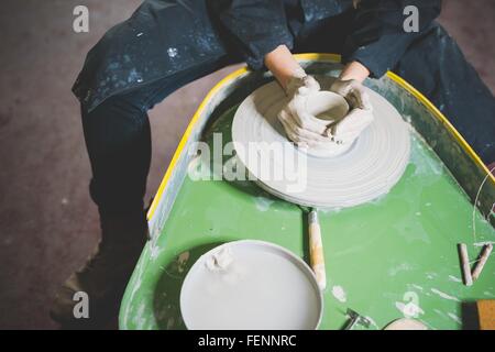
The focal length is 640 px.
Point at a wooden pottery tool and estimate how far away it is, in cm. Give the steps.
Position in the image: (316, 246)
Edges: (310, 208), (322, 289)
Apparent span = sqrt((322 - 310)^2 + (289 - 208)^2) = 82 px
Physical span: about 13.5 cm
Distance from the camera = focal length * physical span / apparent span = 640 * 13.5 / 82 = 105.4 cm
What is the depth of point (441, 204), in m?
1.134
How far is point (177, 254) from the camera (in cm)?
106.4
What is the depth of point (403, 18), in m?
1.295
